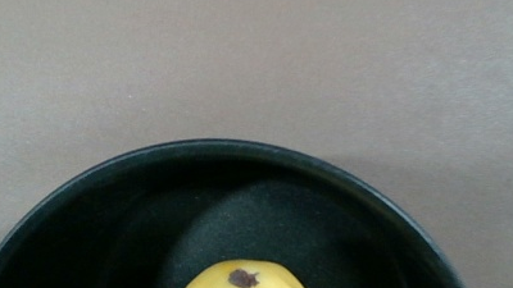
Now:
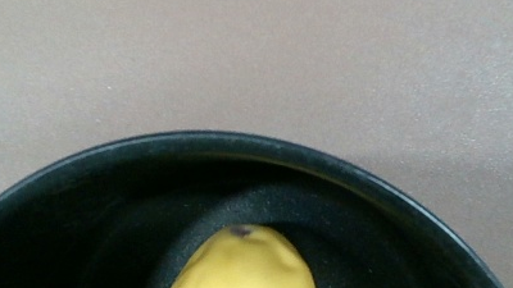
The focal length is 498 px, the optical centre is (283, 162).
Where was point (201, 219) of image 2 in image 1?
[210, 209]
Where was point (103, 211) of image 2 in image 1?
[127, 203]
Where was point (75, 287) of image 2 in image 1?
[103, 267]
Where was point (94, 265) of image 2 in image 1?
[119, 248]
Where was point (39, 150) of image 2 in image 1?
[69, 150]
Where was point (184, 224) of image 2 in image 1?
[195, 214]
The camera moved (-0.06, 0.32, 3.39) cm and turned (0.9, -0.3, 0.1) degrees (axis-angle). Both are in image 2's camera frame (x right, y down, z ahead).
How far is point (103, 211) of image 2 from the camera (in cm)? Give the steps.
Match in image 1: (127, 203)
Lens distortion: small
Corrected for the turn = (127, 203) rotated by (-0.9, 0.3, -0.1) degrees = (130, 211)
Shift in x = 130 - 103 = 27 px
Pixels from centre = 130 - 283 = -153 px
Depth = (focal length · move right - pixels from centre · move ahead) / shift = (498 · (-0.06) - (-153) · 3.39) / 27 = (-29.88 - (-518.67)) / 27 = 488.79 / 27 = 18.1 cm
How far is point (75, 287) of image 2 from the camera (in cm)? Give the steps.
Match in image 1: (103, 267)
Lens distortion: small
Corrected for the turn = (103, 267) rotated by (-0.9, 0.3, -0.1) degrees = (106, 275)
Shift in x = 106 - 75 = 31 px
Pixels from centre = 106 - 283 = -177 px
Depth = (focal length · move right - pixels from centre · move ahead) / shift = (498 · (-0.06) - (-177) · 3.39) / 31 = (-29.88 - (-600.03)) / 31 = 570.15 / 31 = 18.4 cm
